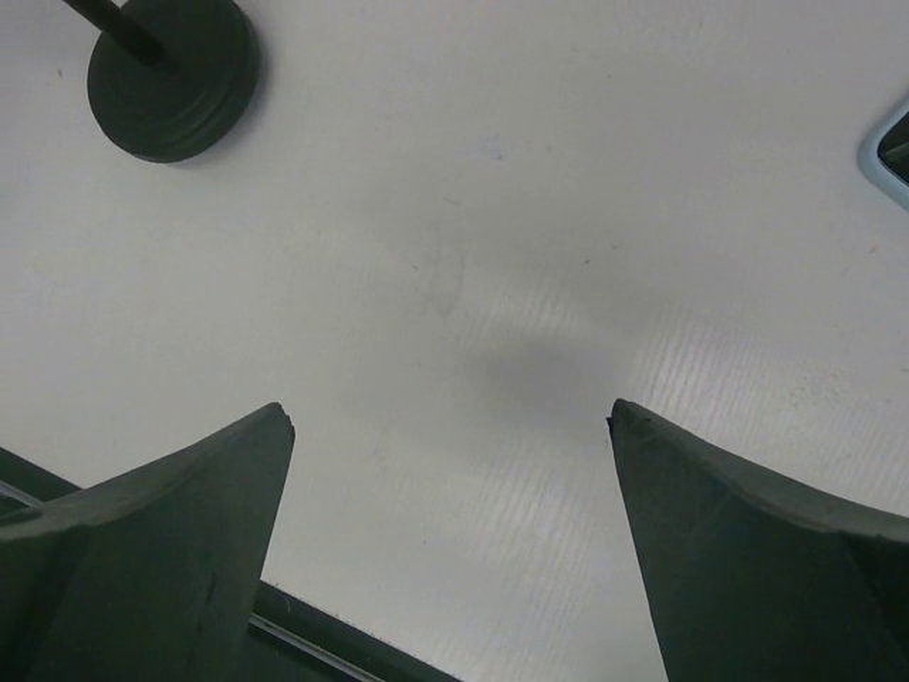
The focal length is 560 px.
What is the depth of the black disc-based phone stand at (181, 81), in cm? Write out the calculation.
Real size ≈ 10.7 cm
Opposite edges: (88, 81), (256, 81)
Apparent size = 256 - 88 = 168 px
Depth = focal length × real size / apparent size = 560 × 10.7 / 168 = 35.7 cm
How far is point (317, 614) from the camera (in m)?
0.351
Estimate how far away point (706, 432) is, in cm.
29.1
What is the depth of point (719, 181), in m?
0.285
